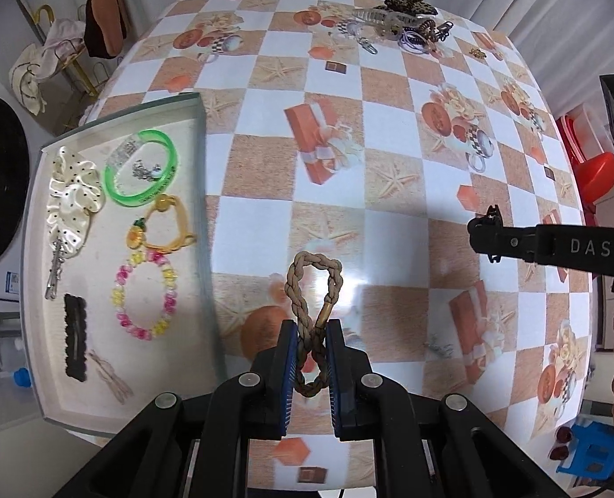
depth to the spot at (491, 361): 21.5cm
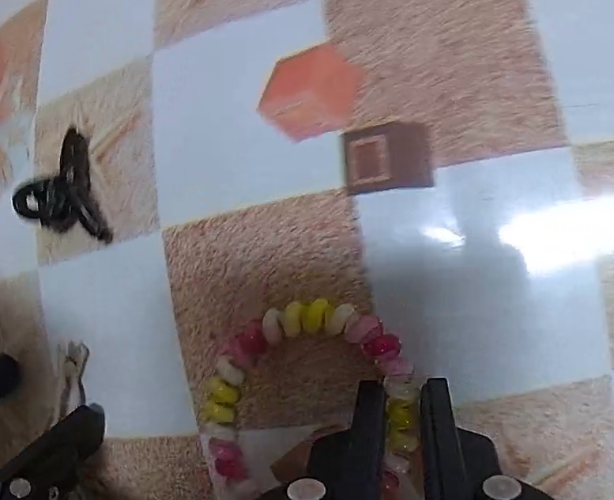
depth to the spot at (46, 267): 17.0cm
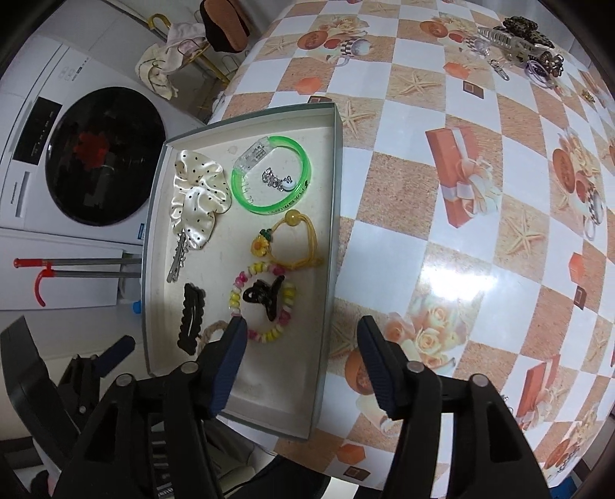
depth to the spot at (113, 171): 57.0cm
